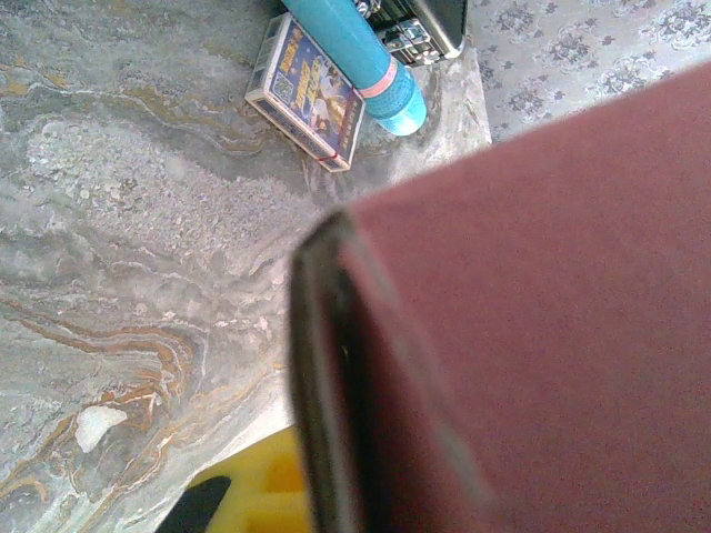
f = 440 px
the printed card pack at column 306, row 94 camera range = 11 in.
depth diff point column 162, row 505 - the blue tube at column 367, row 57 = -3 in.
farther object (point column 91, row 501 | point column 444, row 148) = Point column 444, row 148.
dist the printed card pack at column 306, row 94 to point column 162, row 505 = 10 in.
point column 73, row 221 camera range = 7 in.
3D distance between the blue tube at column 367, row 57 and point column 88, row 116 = 7 in.
